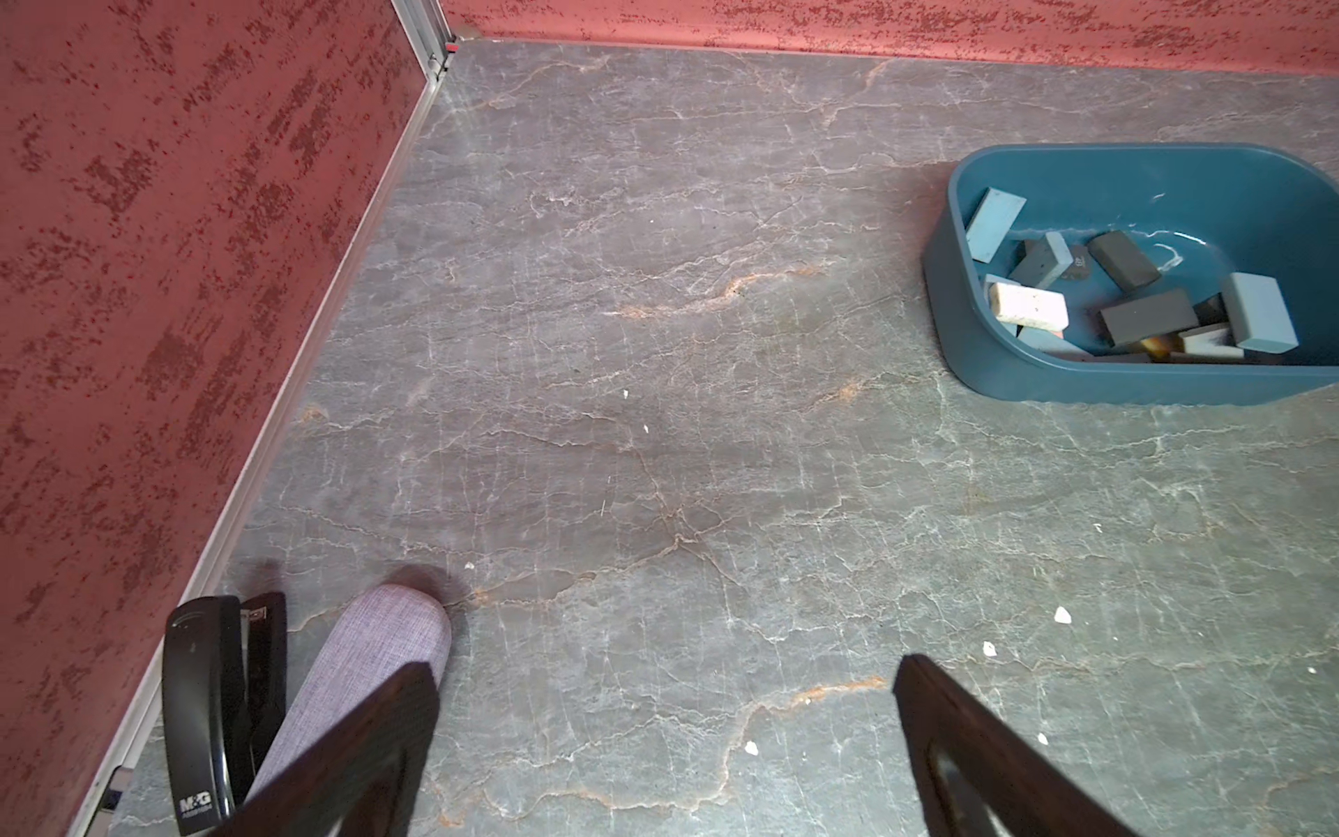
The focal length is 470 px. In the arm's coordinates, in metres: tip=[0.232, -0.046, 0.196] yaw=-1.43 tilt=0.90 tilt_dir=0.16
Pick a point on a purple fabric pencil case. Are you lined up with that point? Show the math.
Purple fabric pencil case: pixel (377, 652)
Where the gripper would land if lowered vertically: (673, 659)
Error right in the image ≈ -0.153 m
Error up in the image ≈ 0.004 m
Image right, in the arm's axes = (cos(yaw), sin(yaw)) = (cos(-1.43), sin(-1.43)) = (0.140, -0.990)
Image up, in the arm's axes = (-sin(yaw), cos(yaw)) = (0.990, 0.140)
Move = error right × image right + error up × image up = -0.153 × (0.140, -0.990) + 0.004 × (0.990, 0.140) = (-0.017, 0.152) m
Goal = tip + move = (0.232, -0.046) + (-0.017, 0.152) = (0.215, 0.106) m
Distance to move = √((-0.017)² + 0.152²) = 0.153 m
Lined up (within 0.02 m)? 0.153 ≥ 0.02, so no
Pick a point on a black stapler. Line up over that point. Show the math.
Black stapler: pixel (203, 710)
Where the gripper would land if lowered vertically: (673, 659)
Error right in the image ≈ -0.229 m
Error up in the image ≈ -0.019 m
Image right, in the arm's axes = (cos(yaw), sin(yaw)) = (cos(-1.43), sin(-1.43)) = (0.140, -0.990)
Image up, in the arm's axes = (-sin(yaw), cos(yaw)) = (0.990, 0.140)
Move = error right × image right + error up × image up = -0.229 × (0.140, -0.990) + (-0.019) × (0.990, 0.140) = (-0.051, 0.224) m
Goal = tip + move = (0.232, -0.046) + (-0.051, 0.224) = (0.181, 0.178) m
Distance to move = √((-0.051)² + 0.224²) = 0.230 m
Already lined up (within 0.02 m)? 0.230 ≥ 0.02, so no
